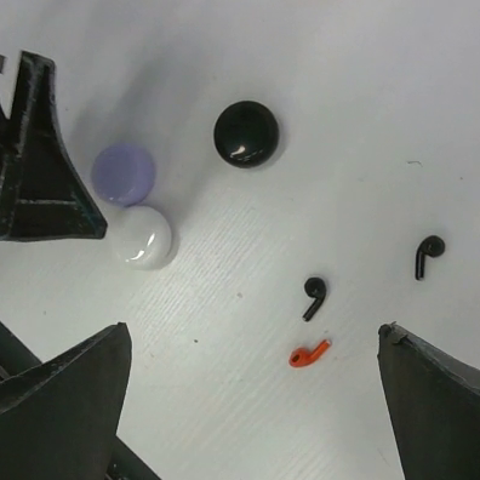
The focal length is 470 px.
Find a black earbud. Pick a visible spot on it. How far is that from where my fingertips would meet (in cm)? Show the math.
Where the fingertips would meet: at (253, 333), depth ≈ 14.9 cm
Black earbud: at (433, 245), depth ≈ 32.7 cm
Ahead = object depth − fingertip depth = 32.7 − 14.9 = 17.8 cm
Right of the fingertips ≈ 12.2 cm
Down from the fingertips ≈ -4.1 cm
Total distance = √(ahead² + right² + down²) = √(17.8² + 12.2² + (-4.1)²) = 22.0 cm
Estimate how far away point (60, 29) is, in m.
0.394
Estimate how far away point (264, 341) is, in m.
0.354
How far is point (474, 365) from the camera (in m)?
0.326
